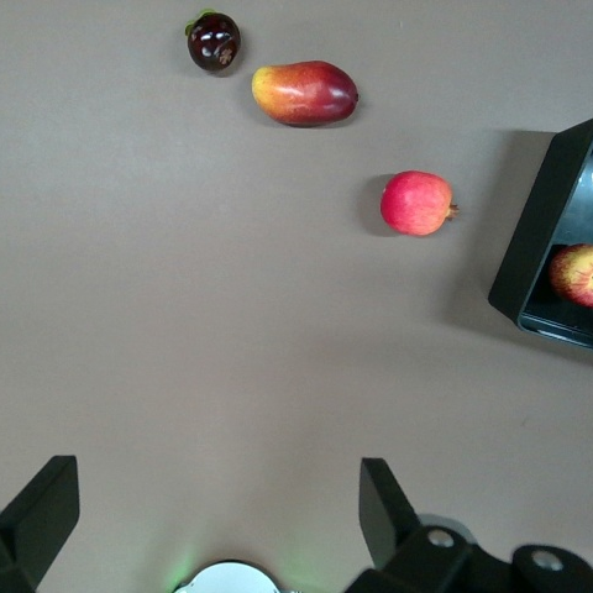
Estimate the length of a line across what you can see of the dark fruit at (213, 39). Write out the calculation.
Actual size ≈ 6.1 cm
Edge pixels: (191, 58), (234, 23)
Apparent size = √((234 - 191)² + (58 - 23)²) = 55 px
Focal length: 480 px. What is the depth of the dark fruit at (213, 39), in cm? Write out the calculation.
Depth = focal length · actual size / apparent size = 480 · 6.1 / 55 = 53.2 cm
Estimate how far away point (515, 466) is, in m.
0.66
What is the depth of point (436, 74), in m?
0.56
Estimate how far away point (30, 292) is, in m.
0.65
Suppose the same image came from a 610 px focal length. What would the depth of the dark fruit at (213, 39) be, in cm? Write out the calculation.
Depth = focal length · actual size / apparent size = 610 · 6.1 / 55 = 67.7 cm
